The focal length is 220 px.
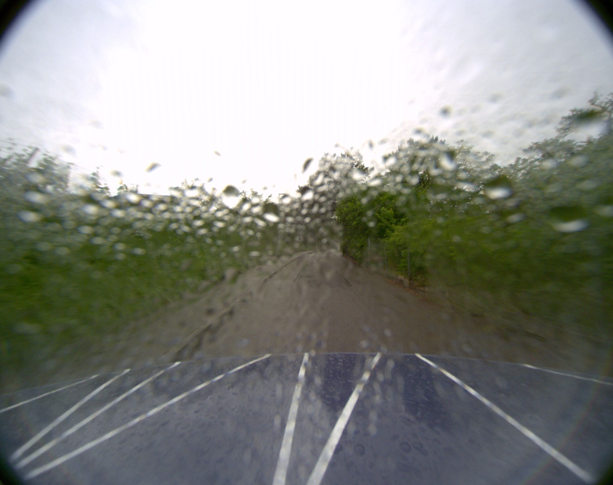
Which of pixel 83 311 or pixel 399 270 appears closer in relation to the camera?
pixel 83 311

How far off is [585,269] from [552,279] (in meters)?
0.63

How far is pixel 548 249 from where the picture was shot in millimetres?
3501

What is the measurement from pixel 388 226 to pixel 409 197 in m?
2.72

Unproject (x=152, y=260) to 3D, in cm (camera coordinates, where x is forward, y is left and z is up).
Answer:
(644, 465, -46)

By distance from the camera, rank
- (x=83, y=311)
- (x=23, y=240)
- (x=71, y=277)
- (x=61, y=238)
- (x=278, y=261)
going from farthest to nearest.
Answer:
(x=278, y=261) → (x=61, y=238) → (x=23, y=240) → (x=71, y=277) → (x=83, y=311)

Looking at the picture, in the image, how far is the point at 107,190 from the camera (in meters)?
7.99

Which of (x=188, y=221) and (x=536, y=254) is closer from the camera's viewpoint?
(x=536, y=254)

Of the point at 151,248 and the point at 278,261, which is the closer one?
the point at 151,248

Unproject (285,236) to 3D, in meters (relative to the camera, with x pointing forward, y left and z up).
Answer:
(33.74, 3.51, 1.37)

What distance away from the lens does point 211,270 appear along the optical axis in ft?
24.4

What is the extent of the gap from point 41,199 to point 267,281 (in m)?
6.69

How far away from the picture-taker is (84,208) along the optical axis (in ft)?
20.0

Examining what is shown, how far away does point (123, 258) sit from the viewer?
5453 mm

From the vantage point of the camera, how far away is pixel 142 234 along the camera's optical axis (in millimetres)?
7162

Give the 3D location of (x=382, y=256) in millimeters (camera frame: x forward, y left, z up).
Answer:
(9593, -3325, -517)

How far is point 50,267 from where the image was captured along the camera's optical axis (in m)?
4.22

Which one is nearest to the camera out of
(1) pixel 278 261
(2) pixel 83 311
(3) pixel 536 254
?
(3) pixel 536 254

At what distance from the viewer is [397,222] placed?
1117 centimetres

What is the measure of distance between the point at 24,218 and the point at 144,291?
2.97 meters

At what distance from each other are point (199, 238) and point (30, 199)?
609 cm

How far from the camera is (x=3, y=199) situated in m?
4.68

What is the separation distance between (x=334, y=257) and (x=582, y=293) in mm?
18597
